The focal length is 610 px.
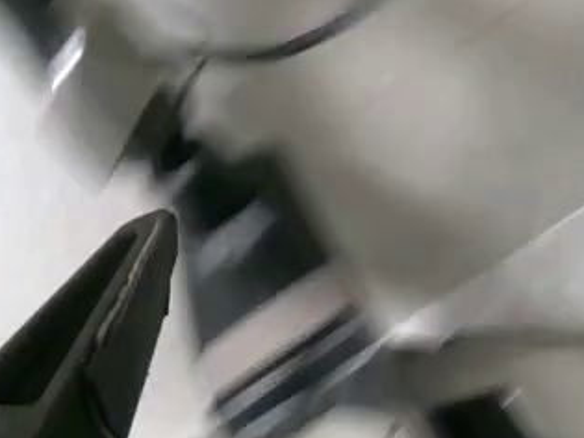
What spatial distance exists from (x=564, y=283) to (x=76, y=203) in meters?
0.707

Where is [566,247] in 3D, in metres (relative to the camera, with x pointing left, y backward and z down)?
(-0.444, -0.935, 0.047)

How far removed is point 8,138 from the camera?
27.28 inches

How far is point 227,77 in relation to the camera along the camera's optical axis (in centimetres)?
72.5

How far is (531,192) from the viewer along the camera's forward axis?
908 millimetres

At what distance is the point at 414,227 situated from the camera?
3.074 ft

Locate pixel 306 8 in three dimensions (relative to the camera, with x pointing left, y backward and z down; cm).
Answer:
(-1.8, -68.2, -23.3)

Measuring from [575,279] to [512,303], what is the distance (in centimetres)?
10.7

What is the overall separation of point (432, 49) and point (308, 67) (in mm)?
154

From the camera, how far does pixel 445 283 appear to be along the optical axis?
1.031 meters

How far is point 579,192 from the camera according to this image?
921 millimetres

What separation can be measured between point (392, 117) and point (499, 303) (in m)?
0.381

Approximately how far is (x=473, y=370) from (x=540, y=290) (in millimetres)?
282

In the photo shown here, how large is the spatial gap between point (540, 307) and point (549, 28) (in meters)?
0.422

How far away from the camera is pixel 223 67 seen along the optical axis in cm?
71.7

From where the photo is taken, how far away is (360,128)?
0.805m

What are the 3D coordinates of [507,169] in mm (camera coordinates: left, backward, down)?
(-320, -875, -73)

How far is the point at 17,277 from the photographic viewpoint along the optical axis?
80.2cm
